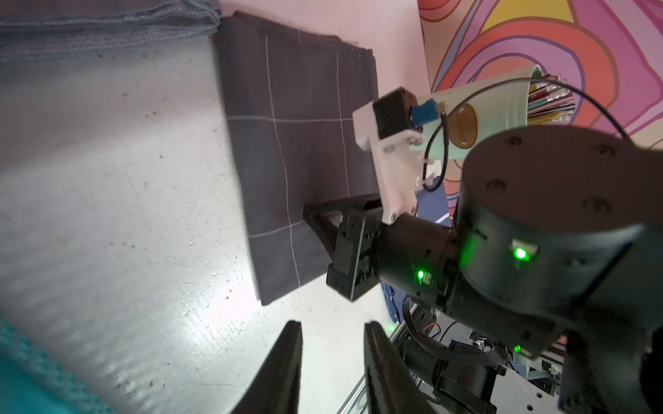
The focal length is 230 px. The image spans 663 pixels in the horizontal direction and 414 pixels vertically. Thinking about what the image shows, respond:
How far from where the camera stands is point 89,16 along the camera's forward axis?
0.134 metres

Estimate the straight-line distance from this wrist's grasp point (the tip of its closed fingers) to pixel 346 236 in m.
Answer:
0.082

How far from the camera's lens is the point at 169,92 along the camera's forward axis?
0.175 meters

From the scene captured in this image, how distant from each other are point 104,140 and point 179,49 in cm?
8.2

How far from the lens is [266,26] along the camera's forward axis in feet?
0.714

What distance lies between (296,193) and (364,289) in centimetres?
11.9

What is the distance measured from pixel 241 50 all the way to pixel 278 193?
12.4 cm

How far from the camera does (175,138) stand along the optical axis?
0.179 meters

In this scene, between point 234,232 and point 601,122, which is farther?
point 601,122

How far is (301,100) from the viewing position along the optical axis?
0.247 m

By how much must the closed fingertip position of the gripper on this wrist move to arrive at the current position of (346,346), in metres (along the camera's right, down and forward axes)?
(0.021, 0.136, 0.229)

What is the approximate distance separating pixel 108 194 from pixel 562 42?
1.854 ft

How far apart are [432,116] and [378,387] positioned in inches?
6.37

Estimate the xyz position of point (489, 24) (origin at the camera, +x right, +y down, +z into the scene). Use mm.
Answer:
(263, -281, 387)

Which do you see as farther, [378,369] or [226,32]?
[226,32]

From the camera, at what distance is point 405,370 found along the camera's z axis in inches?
2.71

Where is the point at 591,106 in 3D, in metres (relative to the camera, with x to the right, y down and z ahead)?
(0.387, -0.136, 0.344)

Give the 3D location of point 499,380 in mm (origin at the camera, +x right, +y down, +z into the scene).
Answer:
(222, 218, 305)

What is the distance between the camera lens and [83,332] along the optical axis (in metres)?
0.154

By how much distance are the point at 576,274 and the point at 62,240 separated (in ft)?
0.882

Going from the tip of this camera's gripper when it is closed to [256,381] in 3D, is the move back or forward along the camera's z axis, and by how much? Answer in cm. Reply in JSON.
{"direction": "back", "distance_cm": 3.0}

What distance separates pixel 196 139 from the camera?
0.188 metres

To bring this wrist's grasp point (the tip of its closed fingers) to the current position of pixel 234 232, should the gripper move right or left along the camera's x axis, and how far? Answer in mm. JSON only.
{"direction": "left", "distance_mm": 89}

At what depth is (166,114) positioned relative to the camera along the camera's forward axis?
0.174 metres

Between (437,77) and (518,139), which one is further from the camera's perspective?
(437,77)

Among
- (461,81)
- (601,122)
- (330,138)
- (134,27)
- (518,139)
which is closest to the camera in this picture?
(518,139)

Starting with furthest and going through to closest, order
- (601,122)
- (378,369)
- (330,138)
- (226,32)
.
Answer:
(601,122)
(330,138)
(226,32)
(378,369)
